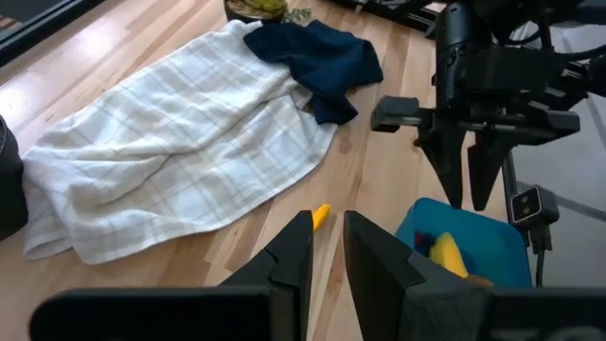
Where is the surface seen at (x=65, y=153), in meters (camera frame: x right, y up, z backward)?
(-0.258, 0.021, -0.327)

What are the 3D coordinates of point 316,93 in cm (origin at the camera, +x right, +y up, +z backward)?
(1.8, 12.0, -46.0)

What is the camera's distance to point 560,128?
0.896ft

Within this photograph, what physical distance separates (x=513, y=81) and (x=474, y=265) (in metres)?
0.236

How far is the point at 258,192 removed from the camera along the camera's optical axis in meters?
0.374

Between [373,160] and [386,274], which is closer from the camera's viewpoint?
[386,274]

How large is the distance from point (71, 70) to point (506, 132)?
1.804 feet

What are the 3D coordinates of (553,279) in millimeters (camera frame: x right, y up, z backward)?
(1166, -500, -1423)

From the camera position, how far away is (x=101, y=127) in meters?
0.357

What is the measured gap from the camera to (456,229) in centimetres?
36.1

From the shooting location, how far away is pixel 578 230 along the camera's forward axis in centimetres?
163.2

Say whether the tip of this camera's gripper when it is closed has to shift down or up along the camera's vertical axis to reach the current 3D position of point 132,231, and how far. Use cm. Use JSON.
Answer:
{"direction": "down", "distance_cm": 3.7}

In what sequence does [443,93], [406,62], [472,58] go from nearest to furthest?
1. [472,58]
2. [443,93]
3. [406,62]

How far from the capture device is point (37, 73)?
41.6 cm

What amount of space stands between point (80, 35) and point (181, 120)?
0.257 m

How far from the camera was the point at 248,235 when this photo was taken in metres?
0.347

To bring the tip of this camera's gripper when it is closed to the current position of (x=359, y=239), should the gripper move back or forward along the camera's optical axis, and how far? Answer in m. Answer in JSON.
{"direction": "back", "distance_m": 0.026}

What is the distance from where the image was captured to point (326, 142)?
0.444 metres

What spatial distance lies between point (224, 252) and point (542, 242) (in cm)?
38.5

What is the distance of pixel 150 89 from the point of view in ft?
1.303

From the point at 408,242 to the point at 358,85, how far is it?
0.309 metres

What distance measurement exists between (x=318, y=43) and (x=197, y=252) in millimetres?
407

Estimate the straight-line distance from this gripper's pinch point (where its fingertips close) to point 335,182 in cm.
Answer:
30.3

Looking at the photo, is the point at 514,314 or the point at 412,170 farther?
the point at 412,170

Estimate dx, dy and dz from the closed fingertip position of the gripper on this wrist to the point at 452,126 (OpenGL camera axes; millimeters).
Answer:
(125, 62, -171)

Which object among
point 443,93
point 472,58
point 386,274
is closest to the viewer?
point 386,274

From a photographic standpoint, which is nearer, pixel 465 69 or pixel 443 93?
pixel 465 69
